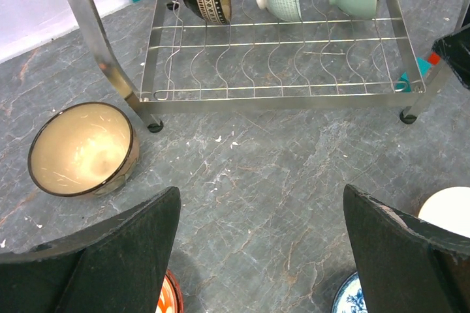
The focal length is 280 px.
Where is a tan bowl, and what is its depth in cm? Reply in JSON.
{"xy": [83, 150], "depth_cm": 39.4}
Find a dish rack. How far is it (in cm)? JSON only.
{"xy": [328, 61], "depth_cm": 46.6}
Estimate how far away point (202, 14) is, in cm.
42.1
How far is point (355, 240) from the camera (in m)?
0.127
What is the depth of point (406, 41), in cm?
38.9
